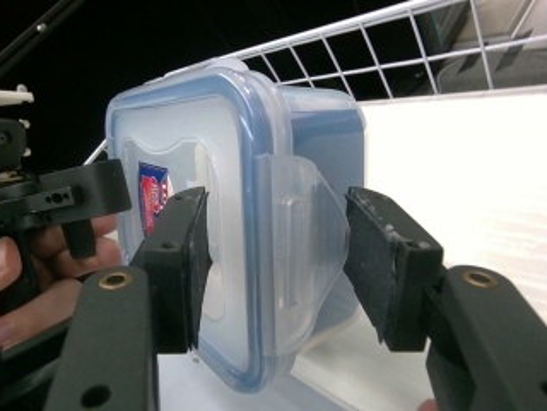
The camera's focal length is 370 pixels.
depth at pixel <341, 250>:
0.106 meters
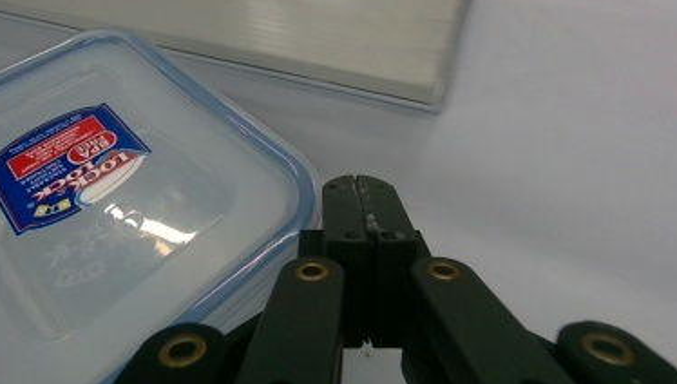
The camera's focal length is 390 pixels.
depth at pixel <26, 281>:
0.131 meters
